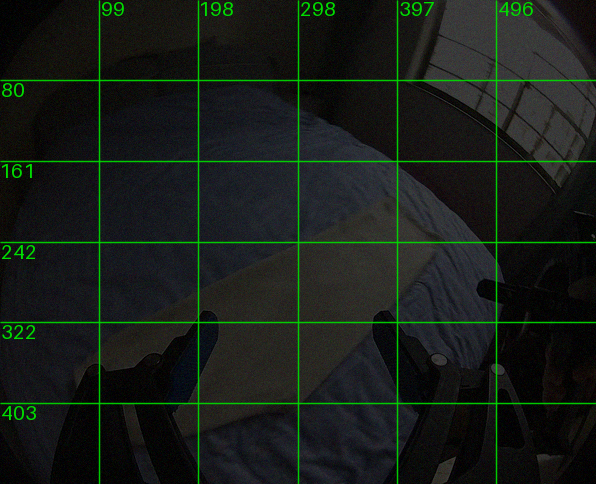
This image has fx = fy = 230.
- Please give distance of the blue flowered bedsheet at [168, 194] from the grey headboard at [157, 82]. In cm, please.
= 120.1
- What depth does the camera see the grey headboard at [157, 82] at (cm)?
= 99.7
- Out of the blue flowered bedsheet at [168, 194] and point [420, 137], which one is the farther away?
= point [420, 137]
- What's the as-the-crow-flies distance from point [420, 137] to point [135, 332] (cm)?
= 204.5
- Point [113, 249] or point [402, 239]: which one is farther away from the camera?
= point [402, 239]
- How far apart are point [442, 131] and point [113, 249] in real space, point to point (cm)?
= 201.5
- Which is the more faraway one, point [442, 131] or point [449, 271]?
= point [442, 131]
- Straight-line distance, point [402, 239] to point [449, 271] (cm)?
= 19.0
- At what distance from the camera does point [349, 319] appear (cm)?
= 41.6
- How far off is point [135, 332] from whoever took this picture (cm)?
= 32.1
